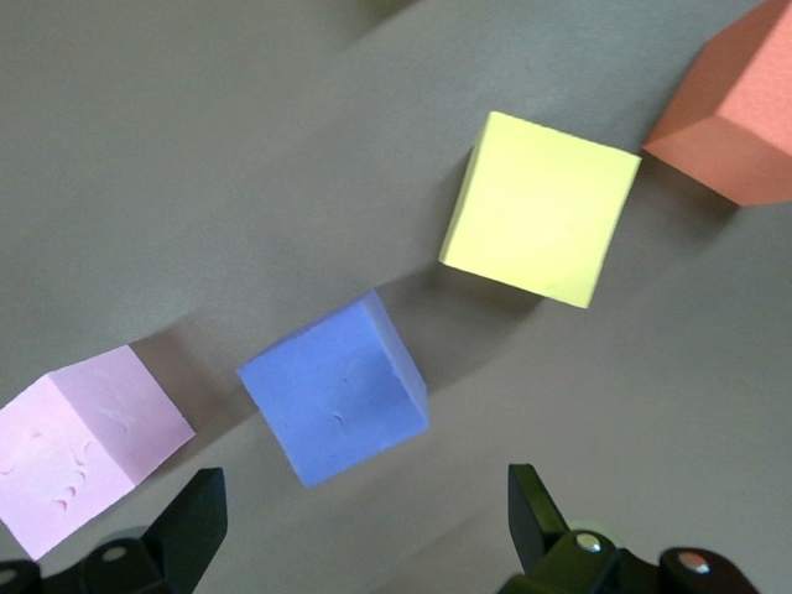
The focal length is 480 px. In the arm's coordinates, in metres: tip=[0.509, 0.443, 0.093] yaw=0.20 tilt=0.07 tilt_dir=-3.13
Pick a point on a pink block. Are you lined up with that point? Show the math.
Pink block: pixel (81, 438)
Spot straight below the gripper: (377, 437)
Offset right in the picture ≈ -0.129 m
Offset up in the picture ≈ -0.003 m
Picture right, in the arm's axes = (cos(yaw), sin(yaw)) = (cos(0.20), sin(0.20)) = (0.980, 0.199)
Picture up, in the arm's axes = (-sin(yaw), cos(yaw)) = (-0.199, 0.980)
Move = offset right × picture right + offset up × picture up = -0.129 × (0.980, 0.199) + (-0.003) × (-0.199, 0.980) = (-0.126, -0.029) m
Goal = tip + move = (0.509, 0.443) + (-0.126, -0.029) = (0.383, 0.414) m
Length of the move = √((-0.126)² + (-0.029)²) = 0.129 m
Lined up (within 0.02 m)? 0.129 ≥ 0.02, so no
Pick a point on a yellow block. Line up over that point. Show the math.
Yellow block: pixel (542, 207)
Spot straight below the gripper: (377, 437)
Offset right in the picture ≈ 0.065 m
Offset up in the picture ≈ 0.092 m
Picture right, in the arm's axes = (cos(yaw), sin(yaw)) = (cos(0.20), sin(0.20)) = (0.980, 0.199)
Picture up, in the arm's axes = (-sin(yaw), cos(yaw)) = (-0.199, 0.980)
Move = offset right × picture right + offset up × picture up = 0.065 × (0.980, 0.199) + 0.092 × (-0.199, 0.980) = (0.045, 0.103) m
Goal = tip + move = (0.509, 0.443) + (0.045, 0.103) = (0.554, 0.546) m
Length of the move = √(0.045² + 0.103²) = 0.112 m
Lined up before moving (within 0.02 m)? 0.112 ≥ 0.02, so no
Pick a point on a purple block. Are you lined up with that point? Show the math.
Purple block: pixel (334, 385)
Spot straight below the gripper: (377, 437)
Offset right in the picture ≈ -0.017 m
Offset up in the picture ≈ 0.022 m
Picture right, in the arm's axes = (cos(yaw), sin(yaw)) = (cos(0.20), sin(0.20)) = (0.980, 0.199)
Picture up, in the arm's axes = (-sin(yaw), cos(yaw)) = (-0.199, 0.980)
Move = offset right × picture right + offset up × picture up = -0.017 × (0.980, 0.199) + 0.022 × (-0.199, 0.980) = (-0.021, 0.018) m
Goal = tip + move = (0.509, 0.443) + (-0.021, 0.018) = (0.488, 0.461) m
Length of the move = √((-0.021)² + 0.018²) = 0.028 m
Lined up (within 0.02 m)? 0.028 ≥ 0.02, so no
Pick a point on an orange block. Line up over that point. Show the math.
Orange block: pixel (729, 113)
Spot straight below the gripper: (377, 437)
Offset right in the picture ≈ 0.133 m
Offset up in the picture ≈ 0.126 m
Picture right, in the arm's axes = (cos(yaw), sin(yaw)) = (cos(0.20), sin(0.20)) = (0.980, 0.199)
Picture up, in the arm's axes = (-sin(yaw), cos(yaw)) = (-0.199, 0.980)
Move = offset right × picture right + offset up × picture up = 0.133 × (0.980, 0.199) + 0.126 × (-0.199, 0.980) = (0.105, 0.150) m
Goal = tip + move = (0.509, 0.443) + (0.105, 0.150) = (0.614, 0.593) m
Length of the move = √(0.105² + 0.150²) = 0.183 m
Lined up before moving (within 0.02 m)? 0.183 ≥ 0.02, so no
